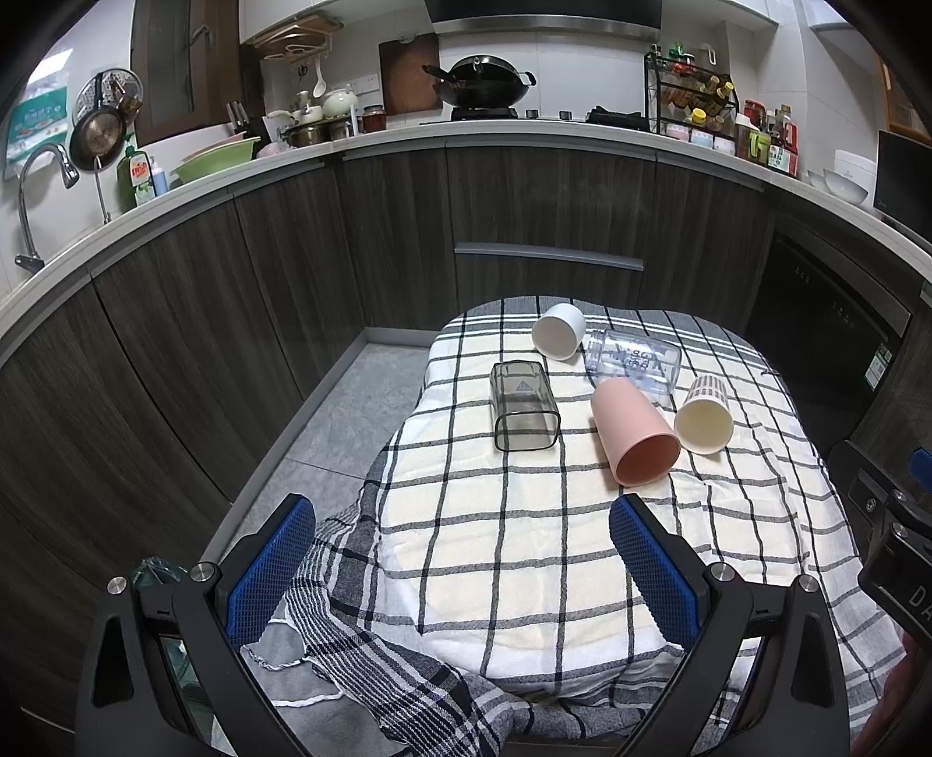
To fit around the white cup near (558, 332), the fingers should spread 65 mm.
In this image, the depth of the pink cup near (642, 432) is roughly 295 mm.
